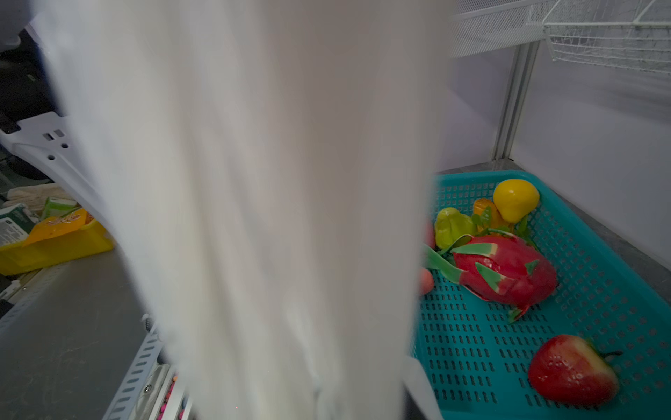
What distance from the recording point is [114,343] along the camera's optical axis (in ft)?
1.35

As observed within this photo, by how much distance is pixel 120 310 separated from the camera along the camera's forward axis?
0.47 metres

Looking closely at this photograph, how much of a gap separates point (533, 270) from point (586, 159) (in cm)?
35.5

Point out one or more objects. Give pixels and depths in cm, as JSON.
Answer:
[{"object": "red dragon fruit", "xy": [509, 272], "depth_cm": 30.4}, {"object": "yellow fruit", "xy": [516, 198], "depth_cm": 37.4}, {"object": "strawberry", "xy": [571, 371], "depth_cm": 24.8}]

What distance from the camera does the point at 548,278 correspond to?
0.30 meters

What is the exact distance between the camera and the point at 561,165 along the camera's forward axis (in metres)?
0.53

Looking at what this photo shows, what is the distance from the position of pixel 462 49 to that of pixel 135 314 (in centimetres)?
75.3

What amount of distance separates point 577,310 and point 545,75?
49.1cm

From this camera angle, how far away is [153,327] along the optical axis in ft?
1.39

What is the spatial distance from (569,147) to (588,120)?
0.06 m

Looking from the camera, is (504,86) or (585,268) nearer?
(585,268)

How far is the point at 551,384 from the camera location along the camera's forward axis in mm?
256

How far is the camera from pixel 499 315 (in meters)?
0.34

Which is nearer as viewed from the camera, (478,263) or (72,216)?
(478,263)

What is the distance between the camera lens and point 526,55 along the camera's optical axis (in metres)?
0.55

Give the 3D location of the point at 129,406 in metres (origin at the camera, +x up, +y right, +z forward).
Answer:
(-0.273, -0.300, 0.336)

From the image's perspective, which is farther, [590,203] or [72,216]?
[72,216]

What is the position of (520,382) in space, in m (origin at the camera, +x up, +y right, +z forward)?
(-0.204, 0.219, 0.285)
